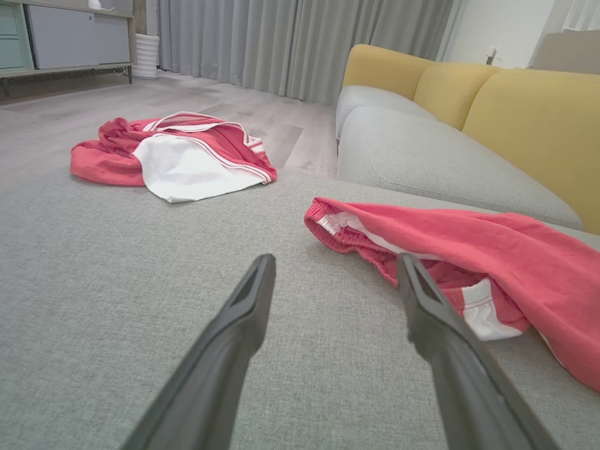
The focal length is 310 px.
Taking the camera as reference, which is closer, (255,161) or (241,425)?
(241,425)

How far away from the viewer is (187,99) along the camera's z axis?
2.530 metres

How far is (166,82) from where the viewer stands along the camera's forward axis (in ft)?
9.900

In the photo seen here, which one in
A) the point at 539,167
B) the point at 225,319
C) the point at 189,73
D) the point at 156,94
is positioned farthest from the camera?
the point at 189,73

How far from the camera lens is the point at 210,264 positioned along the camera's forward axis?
250 mm

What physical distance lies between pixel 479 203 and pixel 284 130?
1776 millimetres

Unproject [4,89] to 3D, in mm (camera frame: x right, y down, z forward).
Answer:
(-1680, -774, 1856)

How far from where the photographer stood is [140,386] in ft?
0.552

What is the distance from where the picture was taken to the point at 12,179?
42.48 inches

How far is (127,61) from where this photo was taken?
2560 mm

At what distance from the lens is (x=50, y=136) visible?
1.441m

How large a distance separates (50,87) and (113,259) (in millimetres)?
2614

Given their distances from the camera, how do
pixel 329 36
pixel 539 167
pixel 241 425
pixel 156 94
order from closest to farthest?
pixel 241 425
pixel 539 167
pixel 156 94
pixel 329 36

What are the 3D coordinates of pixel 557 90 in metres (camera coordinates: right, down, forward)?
(0.836, -0.441, 0.899)

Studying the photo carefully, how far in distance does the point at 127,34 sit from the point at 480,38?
2.717 m

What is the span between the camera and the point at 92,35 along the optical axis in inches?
84.13

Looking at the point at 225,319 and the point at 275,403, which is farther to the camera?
the point at 275,403

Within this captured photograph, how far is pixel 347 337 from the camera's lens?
20.4 centimetres

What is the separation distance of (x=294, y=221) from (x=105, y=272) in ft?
0.543

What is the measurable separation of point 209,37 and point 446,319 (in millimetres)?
4104

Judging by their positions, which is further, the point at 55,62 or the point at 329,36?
the point at 329,36

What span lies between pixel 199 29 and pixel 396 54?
219.0 cm

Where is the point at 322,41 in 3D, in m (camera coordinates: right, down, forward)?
(0.247, -1.990, 3.356)
